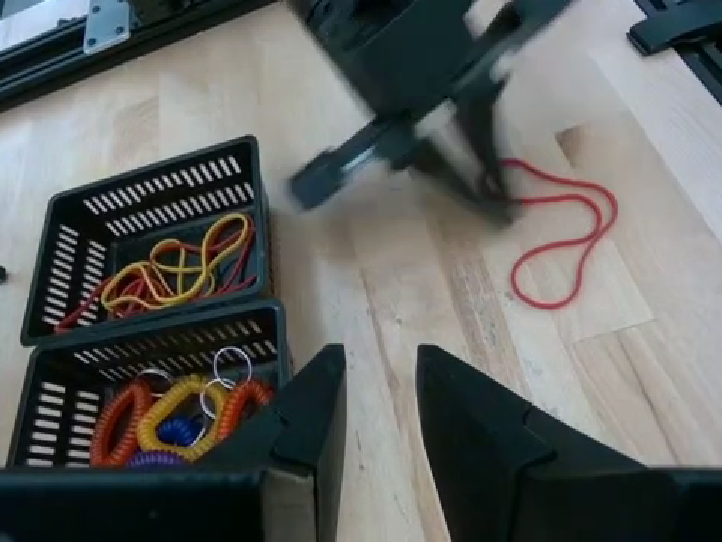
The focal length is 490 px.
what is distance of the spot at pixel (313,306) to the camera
roughly 30.2 centimeters

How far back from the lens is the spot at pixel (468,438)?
roughly 7.5 centimeters

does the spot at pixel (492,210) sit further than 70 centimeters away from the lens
no

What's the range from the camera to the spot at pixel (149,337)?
roughly 26.1 centimeters

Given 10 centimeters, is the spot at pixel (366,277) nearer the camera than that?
no

